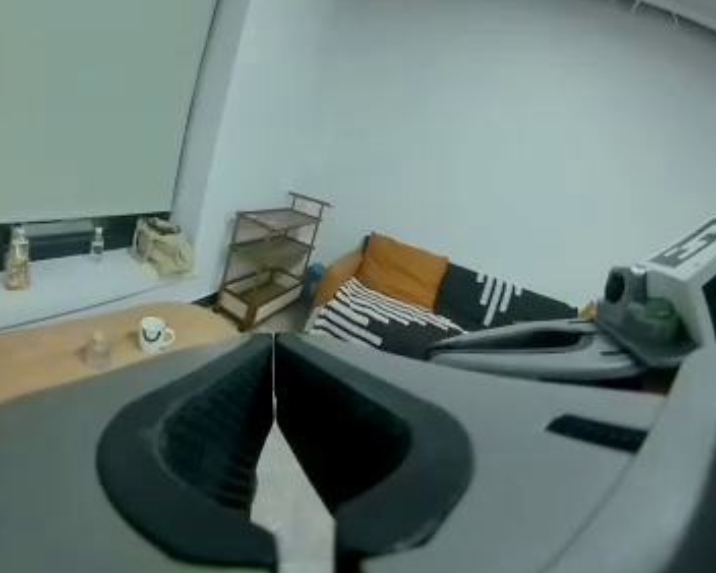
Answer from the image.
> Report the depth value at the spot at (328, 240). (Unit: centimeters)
about 246.8 centimeters
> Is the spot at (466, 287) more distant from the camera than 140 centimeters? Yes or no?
yes
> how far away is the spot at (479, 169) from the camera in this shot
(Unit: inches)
about 81.7 inches
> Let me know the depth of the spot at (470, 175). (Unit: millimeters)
about 2102 millimeters
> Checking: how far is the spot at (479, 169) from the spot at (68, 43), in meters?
about 2.445 meters
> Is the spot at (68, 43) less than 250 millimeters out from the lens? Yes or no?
no
